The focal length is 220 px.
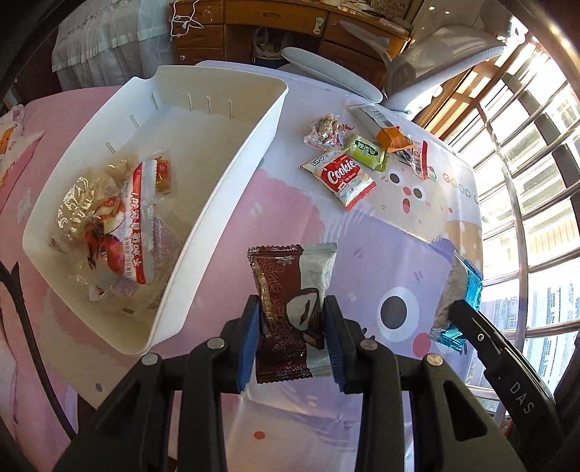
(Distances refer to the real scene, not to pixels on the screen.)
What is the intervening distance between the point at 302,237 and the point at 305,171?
0.090m

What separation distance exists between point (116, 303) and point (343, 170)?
0.954 ft

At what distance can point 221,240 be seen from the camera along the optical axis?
0.236 m

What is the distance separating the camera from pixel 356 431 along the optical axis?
0.619 feet

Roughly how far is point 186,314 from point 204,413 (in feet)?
0.589

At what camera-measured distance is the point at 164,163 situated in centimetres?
23.8

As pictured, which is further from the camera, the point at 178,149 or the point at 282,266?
the point at 178,149

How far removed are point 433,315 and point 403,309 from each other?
0.055 metres

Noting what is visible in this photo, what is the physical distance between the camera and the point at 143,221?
0.456 ft

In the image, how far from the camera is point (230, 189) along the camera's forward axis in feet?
0.635

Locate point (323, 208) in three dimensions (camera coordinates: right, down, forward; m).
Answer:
(0.041, -0.045, 0.263)

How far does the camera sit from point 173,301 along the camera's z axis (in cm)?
14.8

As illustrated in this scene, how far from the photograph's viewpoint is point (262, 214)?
0.251 meters

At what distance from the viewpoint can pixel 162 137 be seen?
26.5 centimetres

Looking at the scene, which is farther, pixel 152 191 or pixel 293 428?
pixel 293 428

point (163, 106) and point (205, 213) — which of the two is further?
point (163, 106)

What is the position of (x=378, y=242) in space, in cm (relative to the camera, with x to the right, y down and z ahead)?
(11.1, -0.4, 26.0)

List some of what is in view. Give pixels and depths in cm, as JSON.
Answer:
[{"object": "counter", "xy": [381, 254], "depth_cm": 25.6}, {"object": "brown-and-silver foil chocolate packet", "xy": [290, 301], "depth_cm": 11.1}]
